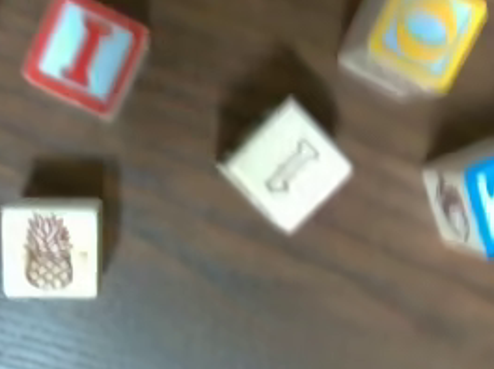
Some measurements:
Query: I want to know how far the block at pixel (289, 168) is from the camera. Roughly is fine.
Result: 19 cm
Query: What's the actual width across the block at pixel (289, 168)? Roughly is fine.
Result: 3 cm
